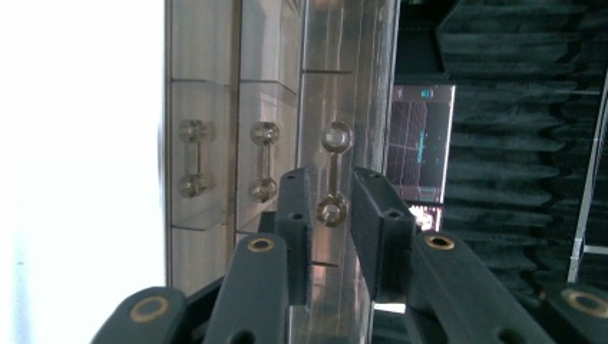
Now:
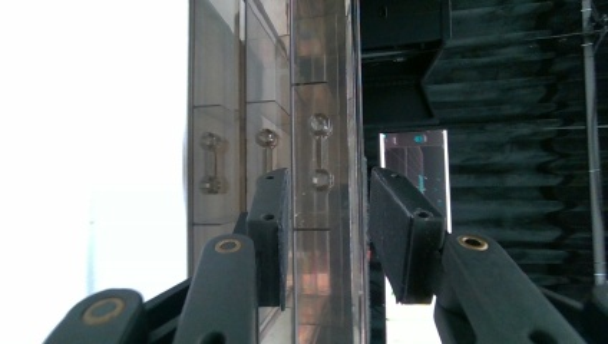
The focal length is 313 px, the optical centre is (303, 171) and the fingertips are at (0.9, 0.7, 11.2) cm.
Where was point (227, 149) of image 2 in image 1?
[214, 137]
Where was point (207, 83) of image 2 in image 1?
[189, 48]
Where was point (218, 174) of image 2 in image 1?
[202, 169]
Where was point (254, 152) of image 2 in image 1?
[247, 147]
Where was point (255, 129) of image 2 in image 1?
[250, 118]
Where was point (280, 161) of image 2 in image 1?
[279, 162]
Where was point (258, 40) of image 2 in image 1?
out of view
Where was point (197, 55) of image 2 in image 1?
[177, 7]
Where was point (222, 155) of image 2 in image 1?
[208, 144]
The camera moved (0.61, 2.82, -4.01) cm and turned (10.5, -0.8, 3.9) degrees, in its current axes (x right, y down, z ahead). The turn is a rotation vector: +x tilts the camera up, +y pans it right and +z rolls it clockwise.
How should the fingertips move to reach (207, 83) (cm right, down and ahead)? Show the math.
In image 1: (189, 48)
Lens distortion: small
Without the rotation = (189, 48) rotated by (-10.5, 0.8, -3.9) degrees = (194, 118)
Parallax in y = 118 - 83 = 35 px
Pixels from centre = 118 - 171 = -53 px
Depth = (focal length · move down - pixels from centre · move ahead) / parallax = (313 · 2.82 - (-53) · (-4.01)) / 35 = (882.66 - 212.53) / 35 = 670.13 / 35 = 19.1 cm
Right of the camera = (x - centre x) · depth / focal length = (207 - 303) · 19.1 / 313 = -5.9 cm
Down from the camera = (y - centre y) · depth / focal length = (83 - 171) · 19.1 / 313 = -5.4 cm
From the fingertips = (right, down, depth) - fingertips = (-5.9, -5.4, 19.1) - (0.9, 0.7, 11.2) = (-6.8, -6.1, 7.9) cm
Between the fingers? no
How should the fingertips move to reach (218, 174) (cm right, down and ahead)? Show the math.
In image 1: (202, 169)
Lens distortion: small
Without the rotation = (202, 169) rotated by (-10.5, 0.8, -3.9) degrees = (207, 234)
Parallax in y = 234 - 174 = 60 px
Pixels from centre = 234 - 171 = 63 px
Depth = (focal length · move down - pixels from centre · move ahead) / parallax = (313 · 2.82 - 63 · (-4.01)) / 60 = (882.66 - (-252.63)) / 60 = 1135.29 / 60 = 18.9 cm
Right of the camera = (x - centre x) · depth / focal length = (218 - 303) · 18.9 / 313 = -5.1 cm
Down from the camera = (y - centre y) · depth / focal length = (174 - 171) · 18.9 / 313 = 0.2 cm
From the fingertips = (right, down, depth) - fingertips = (-5.1, 0.2, 18.9) - (0.9, 0.7, 11.2) = (-6.0, -0.5, 7.7) cm
Between the fingers? no
